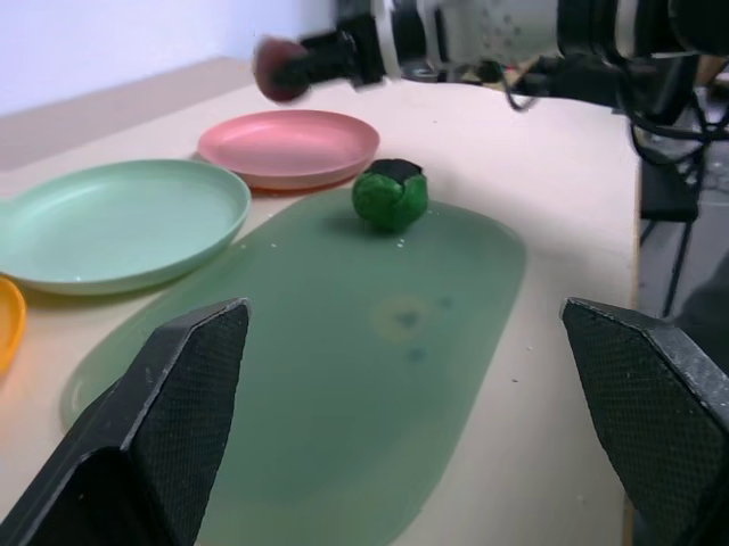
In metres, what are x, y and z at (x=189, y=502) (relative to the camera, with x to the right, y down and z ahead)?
(-0.027, 0.035, 0.069)

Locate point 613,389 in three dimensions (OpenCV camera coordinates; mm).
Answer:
(45, 21, 81)

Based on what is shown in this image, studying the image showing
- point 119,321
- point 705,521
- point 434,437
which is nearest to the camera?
point 705,521

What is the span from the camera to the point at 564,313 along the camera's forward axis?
0.332ft

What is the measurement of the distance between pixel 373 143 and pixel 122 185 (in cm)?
25.3

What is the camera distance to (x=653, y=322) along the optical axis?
77 millimetres

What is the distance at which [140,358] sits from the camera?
0.227 ft

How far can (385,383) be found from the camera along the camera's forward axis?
0.243m

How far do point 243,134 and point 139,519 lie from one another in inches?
20.60

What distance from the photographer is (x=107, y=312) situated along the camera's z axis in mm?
289

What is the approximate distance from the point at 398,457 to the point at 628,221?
1.042ft

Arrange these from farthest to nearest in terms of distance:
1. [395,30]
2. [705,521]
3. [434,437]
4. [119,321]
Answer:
[395,30]
[119,321]
[434,437]
[705,521]

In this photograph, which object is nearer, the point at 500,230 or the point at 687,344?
the point at 687,344

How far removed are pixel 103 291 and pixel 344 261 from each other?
0.529ft

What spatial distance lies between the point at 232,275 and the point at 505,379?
0.633 ft

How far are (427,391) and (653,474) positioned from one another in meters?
0.173

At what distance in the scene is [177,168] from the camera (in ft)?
1.385

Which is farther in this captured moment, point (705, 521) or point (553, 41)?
point (553, 41)

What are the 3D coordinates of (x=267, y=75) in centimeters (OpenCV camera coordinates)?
(-8.3, -17.1, 38.4)

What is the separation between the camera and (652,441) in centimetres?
7.0

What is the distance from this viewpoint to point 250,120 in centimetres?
54.4

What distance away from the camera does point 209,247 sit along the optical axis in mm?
319

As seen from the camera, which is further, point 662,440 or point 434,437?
point 434,437
